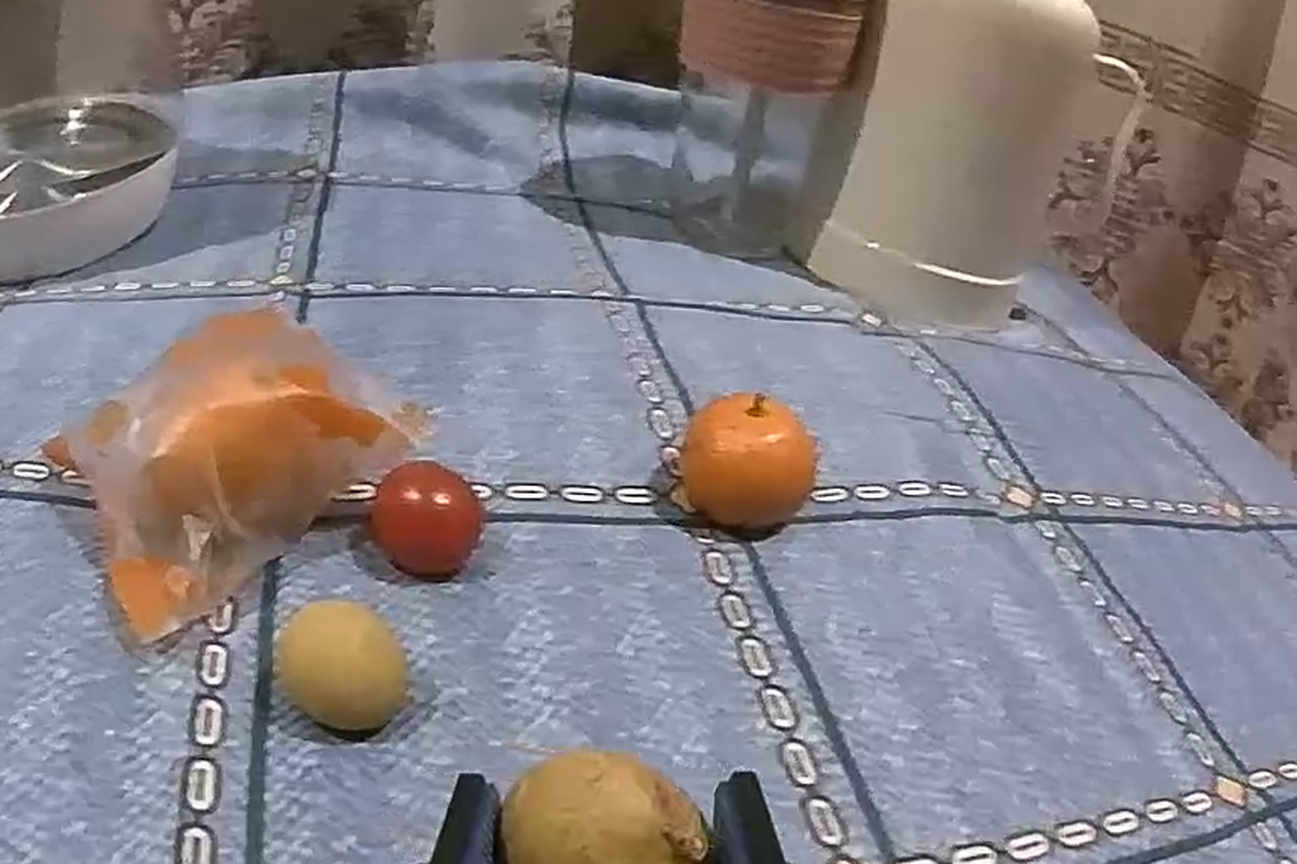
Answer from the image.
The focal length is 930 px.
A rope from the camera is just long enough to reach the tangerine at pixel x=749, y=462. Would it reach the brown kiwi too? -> yes
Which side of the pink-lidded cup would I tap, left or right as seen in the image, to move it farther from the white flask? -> right
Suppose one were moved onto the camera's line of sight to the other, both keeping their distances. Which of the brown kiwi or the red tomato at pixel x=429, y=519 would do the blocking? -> the brown kiwi
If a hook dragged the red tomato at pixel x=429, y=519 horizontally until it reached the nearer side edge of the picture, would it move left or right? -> left
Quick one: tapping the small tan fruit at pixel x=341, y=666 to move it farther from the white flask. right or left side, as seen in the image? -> right
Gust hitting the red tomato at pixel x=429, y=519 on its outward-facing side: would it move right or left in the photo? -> right
